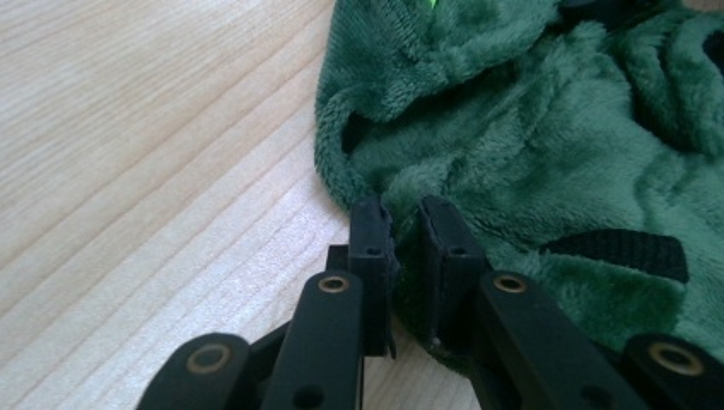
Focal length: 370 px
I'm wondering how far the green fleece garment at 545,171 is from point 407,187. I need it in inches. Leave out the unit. 1.5
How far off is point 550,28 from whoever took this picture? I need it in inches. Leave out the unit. 4.9
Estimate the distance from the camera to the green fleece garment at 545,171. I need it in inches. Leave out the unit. 3.9
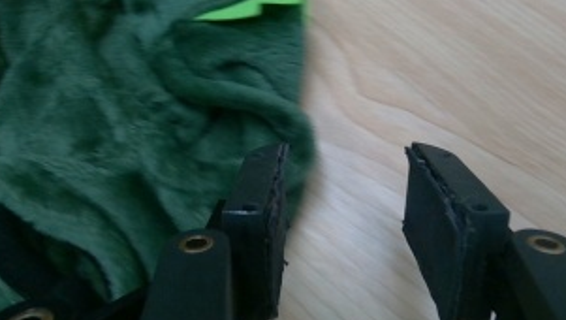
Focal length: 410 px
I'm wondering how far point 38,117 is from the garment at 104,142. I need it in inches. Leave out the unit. 0.8
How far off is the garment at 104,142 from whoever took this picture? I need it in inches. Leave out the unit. 4.9
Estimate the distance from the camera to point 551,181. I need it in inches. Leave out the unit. 5.1
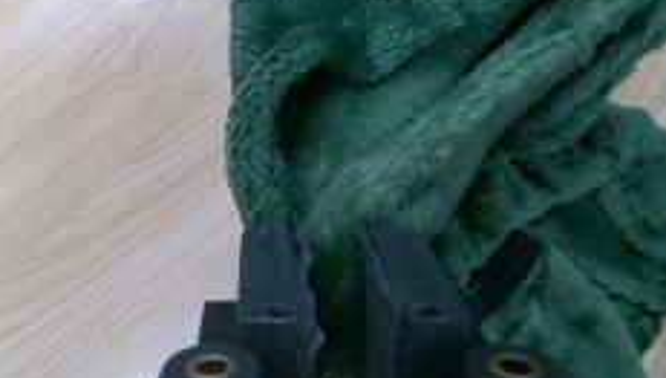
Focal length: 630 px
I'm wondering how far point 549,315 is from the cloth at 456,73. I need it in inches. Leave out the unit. 4.1
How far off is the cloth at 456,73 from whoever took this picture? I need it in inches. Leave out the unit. 4.1
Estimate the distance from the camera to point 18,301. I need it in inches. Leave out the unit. 8.1
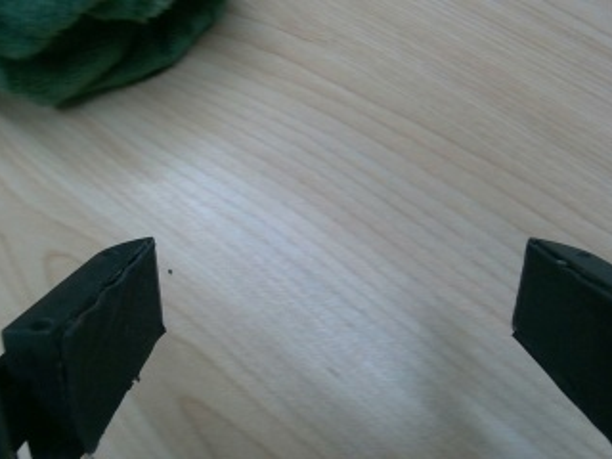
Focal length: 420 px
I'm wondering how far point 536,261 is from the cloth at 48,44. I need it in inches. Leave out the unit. 6.2
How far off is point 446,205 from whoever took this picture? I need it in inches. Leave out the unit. 5.6
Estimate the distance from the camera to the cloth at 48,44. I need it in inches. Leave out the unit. 5.3
